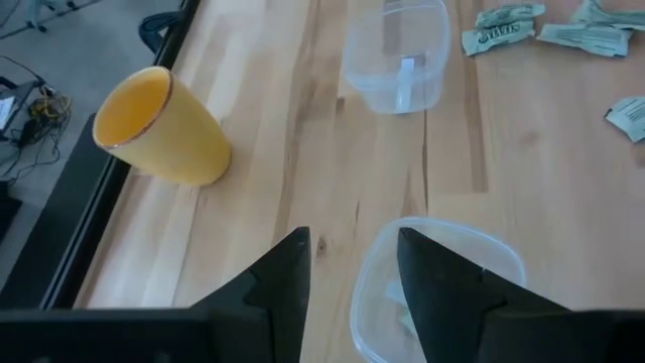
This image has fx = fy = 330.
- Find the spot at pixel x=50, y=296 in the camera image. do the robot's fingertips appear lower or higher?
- Higher.
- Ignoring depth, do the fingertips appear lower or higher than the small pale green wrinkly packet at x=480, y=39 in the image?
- Lower.
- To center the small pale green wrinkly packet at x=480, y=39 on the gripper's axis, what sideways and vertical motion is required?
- 128 mm right and 79 mm up.
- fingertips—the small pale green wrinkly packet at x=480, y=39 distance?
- Approximately 269 mm.
